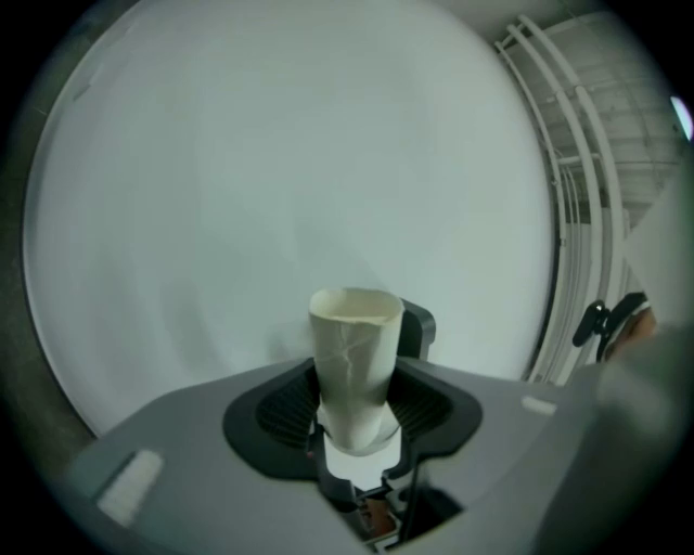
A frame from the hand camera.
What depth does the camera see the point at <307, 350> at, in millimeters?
208
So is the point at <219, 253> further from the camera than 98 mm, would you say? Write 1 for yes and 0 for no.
1
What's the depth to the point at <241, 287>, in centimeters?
17
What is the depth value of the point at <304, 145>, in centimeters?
17
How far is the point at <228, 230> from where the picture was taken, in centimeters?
16
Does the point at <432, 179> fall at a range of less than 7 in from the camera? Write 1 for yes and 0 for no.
0
